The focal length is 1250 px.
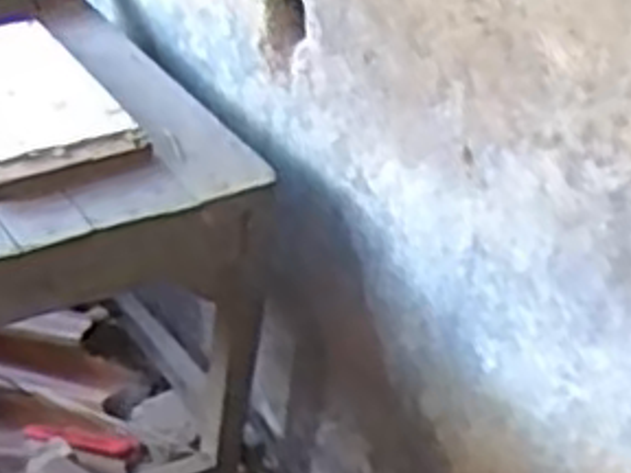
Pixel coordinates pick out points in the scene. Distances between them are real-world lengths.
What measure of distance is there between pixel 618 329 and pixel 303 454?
0.493m

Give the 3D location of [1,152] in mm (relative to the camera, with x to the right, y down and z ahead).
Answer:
(-284, -77, 1107)

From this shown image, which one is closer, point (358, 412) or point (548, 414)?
point (548, 414)

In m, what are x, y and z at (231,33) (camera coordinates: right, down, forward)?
(-0.082, -0.196, 1.207)

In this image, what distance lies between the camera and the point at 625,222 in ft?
2.882

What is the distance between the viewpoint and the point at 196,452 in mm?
1317

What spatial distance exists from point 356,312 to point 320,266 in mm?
56

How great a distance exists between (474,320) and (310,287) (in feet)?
0.777

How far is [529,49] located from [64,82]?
45.6 centimetres

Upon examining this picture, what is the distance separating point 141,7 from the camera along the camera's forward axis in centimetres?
133.3

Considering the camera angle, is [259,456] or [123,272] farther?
[259,456]

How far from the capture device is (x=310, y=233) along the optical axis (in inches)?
46.99

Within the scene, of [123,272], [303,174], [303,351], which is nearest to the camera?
[123,272]

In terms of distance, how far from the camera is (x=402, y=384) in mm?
1149

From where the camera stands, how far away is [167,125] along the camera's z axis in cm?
120.2

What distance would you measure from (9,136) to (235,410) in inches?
15.95

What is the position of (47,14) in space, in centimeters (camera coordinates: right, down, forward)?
(-28.1, -23.4, 129.2)

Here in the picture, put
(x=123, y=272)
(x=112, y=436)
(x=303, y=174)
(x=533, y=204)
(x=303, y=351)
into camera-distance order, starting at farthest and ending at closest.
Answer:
1. (x=112, y=436)
2. (x=303, y=351)
3. (x=303, y=174)
4. (x=123, y=272)
5. (x=533, y=204)

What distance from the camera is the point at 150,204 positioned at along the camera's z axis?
3.467ft

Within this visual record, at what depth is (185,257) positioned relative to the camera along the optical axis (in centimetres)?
107.7

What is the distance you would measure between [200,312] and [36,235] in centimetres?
55.9

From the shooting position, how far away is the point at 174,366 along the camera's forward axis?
1.468m

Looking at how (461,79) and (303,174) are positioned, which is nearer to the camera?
(461,79)
